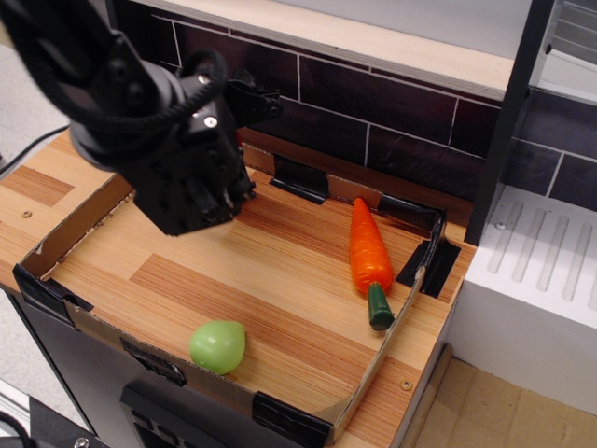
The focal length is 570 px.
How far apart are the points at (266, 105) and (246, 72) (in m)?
0.045
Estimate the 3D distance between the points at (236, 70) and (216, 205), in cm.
17.7
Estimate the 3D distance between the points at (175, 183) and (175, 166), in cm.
1.3
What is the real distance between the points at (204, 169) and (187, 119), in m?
0.025
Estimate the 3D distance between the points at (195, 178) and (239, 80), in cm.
16.5
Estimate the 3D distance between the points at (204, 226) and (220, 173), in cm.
4.9
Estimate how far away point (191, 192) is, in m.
0.259
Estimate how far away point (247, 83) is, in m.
0.393
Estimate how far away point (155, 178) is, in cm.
24.3
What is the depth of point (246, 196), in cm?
33.6
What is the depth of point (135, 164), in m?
0.218
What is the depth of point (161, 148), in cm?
21.9
